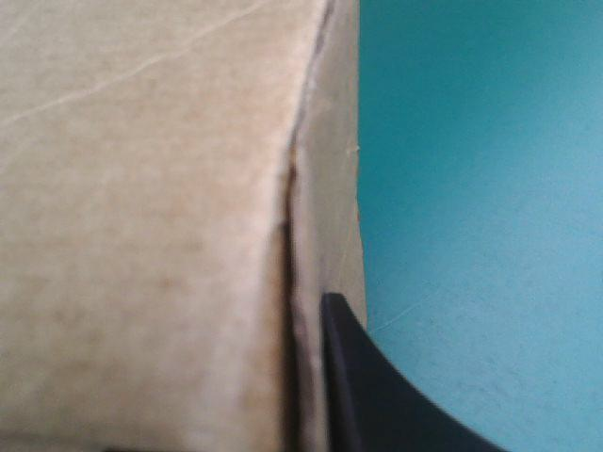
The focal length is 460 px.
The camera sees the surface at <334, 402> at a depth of 8 centimetres.
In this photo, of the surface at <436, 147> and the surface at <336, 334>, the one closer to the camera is the surface at <336, 334>.
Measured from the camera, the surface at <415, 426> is 7 centimetres away.
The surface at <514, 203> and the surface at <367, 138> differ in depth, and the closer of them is the surface at <514, 203>.
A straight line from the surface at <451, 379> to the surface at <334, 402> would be 15 centimetres long.
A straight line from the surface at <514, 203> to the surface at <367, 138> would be 9 centimetres long.
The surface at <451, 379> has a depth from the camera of 21 centimetres.
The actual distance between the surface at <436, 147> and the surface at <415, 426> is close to 23 centimetres.
